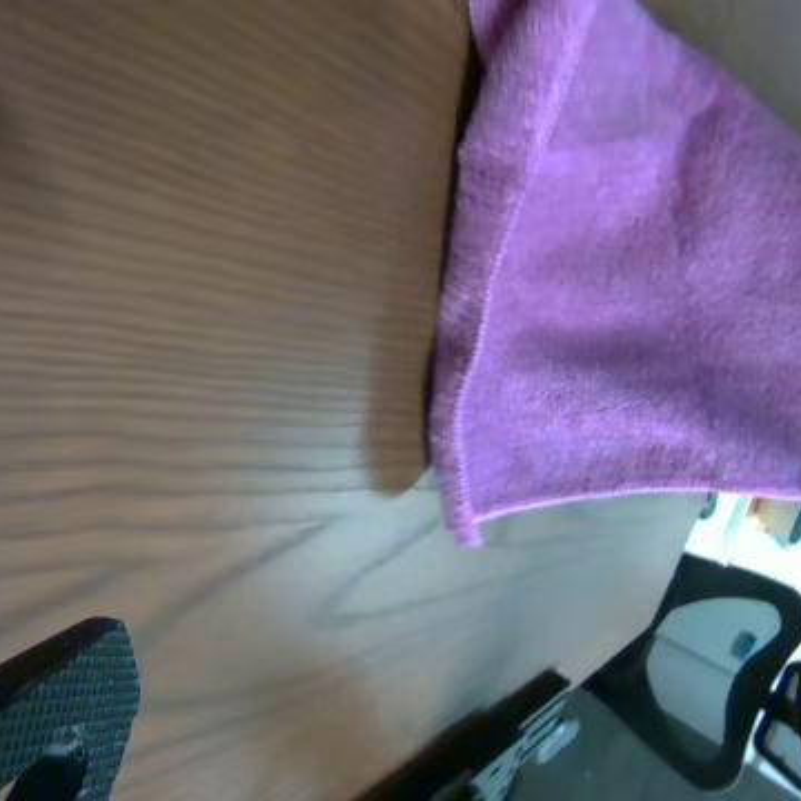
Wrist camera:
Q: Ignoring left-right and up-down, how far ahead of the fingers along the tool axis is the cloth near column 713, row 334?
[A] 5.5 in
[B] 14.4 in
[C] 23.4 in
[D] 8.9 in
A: D
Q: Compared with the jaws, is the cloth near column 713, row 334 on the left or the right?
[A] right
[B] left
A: A
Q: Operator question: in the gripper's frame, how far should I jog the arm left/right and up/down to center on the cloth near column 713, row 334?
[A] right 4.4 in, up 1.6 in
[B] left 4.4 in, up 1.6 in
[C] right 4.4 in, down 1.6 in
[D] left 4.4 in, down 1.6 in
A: C
